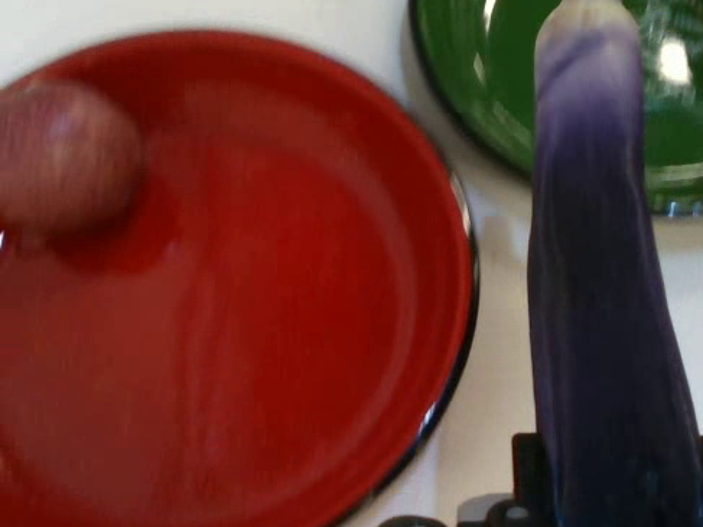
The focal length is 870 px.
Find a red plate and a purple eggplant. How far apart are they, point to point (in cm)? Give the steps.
Red plate: pixel (228, 361), depth ≈ 36.5 cm
Purple eggplant: pixel (614, 403), depth ≈ 16.3 cm
Gap across the image ≈ 12.6 cm
Depth gap = 36.5 - 16.3 = 20.2 cm
Straight-line distance = √(gap across the image² + depth gap²) = √(12.6² + 20.2²) = 23.8 cm
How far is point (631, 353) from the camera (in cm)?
16.4
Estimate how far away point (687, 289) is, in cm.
37.1
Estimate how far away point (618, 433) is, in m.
0.162
